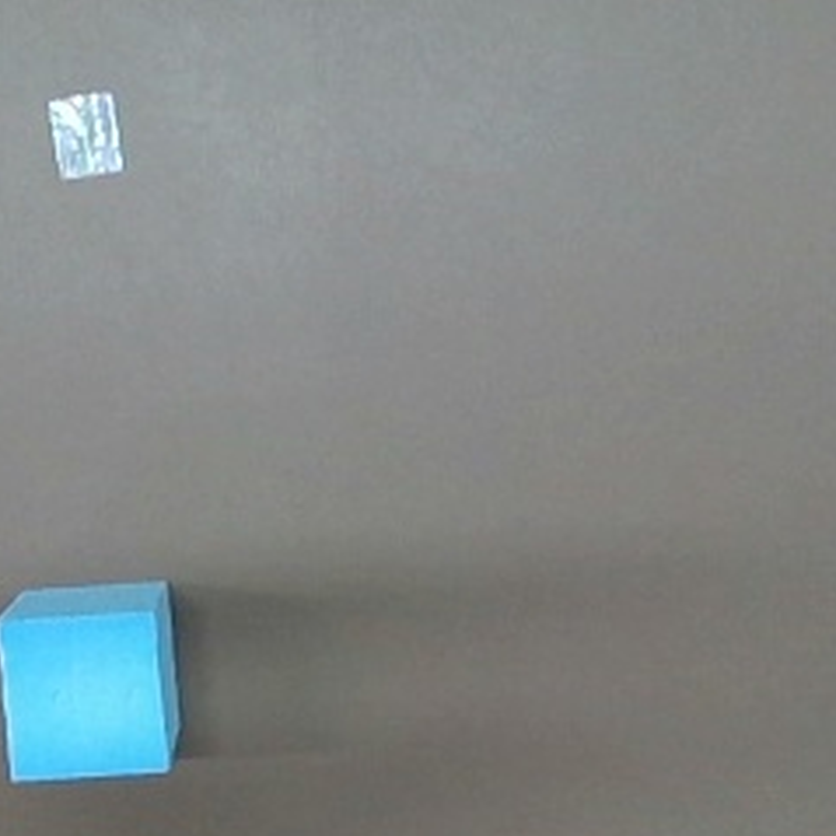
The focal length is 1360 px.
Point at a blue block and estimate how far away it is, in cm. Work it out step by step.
Position in the image: (92, 687)
Opposite edges: (1, 689), (175, 677)
Span in pixels = √((175 − 1)² + (689 − 677)²) = 174 px
True span ≈ 6.2 cm
Distance from the camera = focal length × true span ÷ span in pixels = 1360 × 6.2 ÷ 174 = 48.5 cm
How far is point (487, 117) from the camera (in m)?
0.508
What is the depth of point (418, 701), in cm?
55.3
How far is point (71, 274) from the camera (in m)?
0.519
